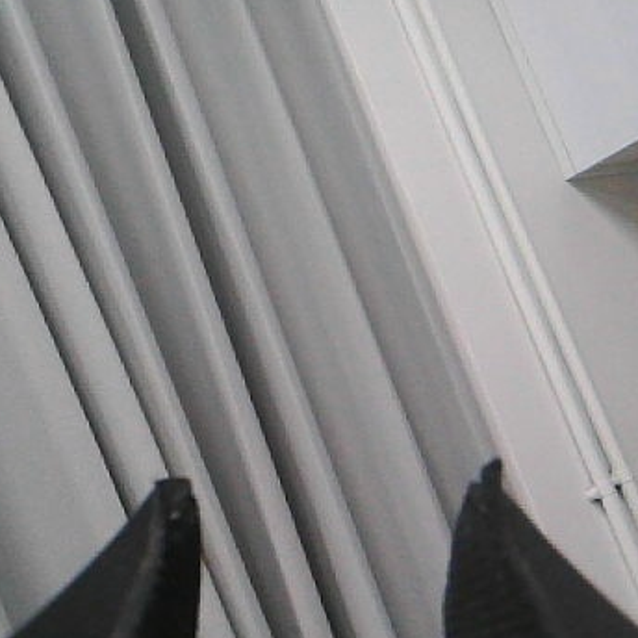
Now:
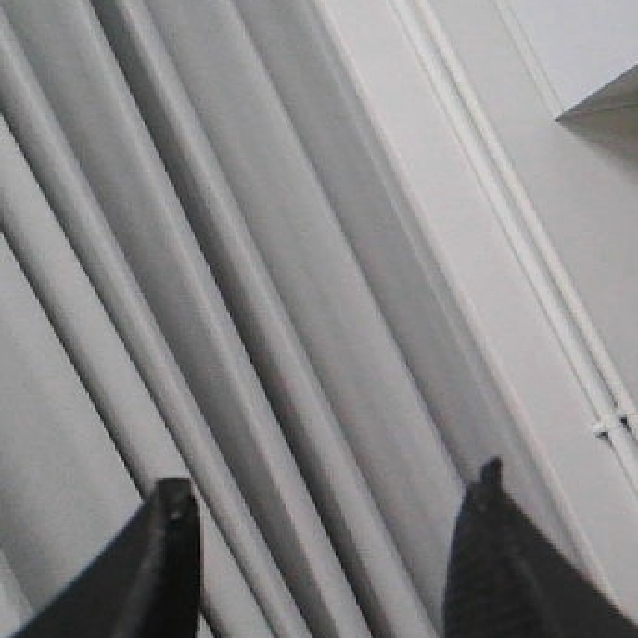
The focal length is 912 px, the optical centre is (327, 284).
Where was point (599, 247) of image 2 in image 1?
[604, 311]
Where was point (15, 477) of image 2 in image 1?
[8, 500]
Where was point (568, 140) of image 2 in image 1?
[579, 201]
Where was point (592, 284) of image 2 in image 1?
[595, 347]
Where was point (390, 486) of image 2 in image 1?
[380, 536]
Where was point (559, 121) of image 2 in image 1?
[570, 182]
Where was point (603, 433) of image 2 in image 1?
[597, 499]
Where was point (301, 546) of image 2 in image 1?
[287, 591]
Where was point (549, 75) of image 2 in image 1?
[565, 137]
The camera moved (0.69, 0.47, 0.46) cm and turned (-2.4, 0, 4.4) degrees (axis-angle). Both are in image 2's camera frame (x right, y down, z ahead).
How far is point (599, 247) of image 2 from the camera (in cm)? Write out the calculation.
Match in image 1: (604, 311)
Lens distortion: small
Without the rotation = (604, 311) rotated by (2.4, 0, -4.4) degrees = (604, 251)
Disparity in x = 604 - 599 = 5 px, too small to triangulate
Depth by eye ≈ 126.6 cm
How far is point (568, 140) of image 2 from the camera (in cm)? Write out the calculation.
Match in image 1: (579, 201)
Lens distortion: small
Without the rotation = (579, 201) rotated by (2.4, 0, -4.4) degrees = (572, 143)
Disparity in x = 572 - 568 = 4 px, too small to triangulate
Depth by eye ≈ 132.2 cm
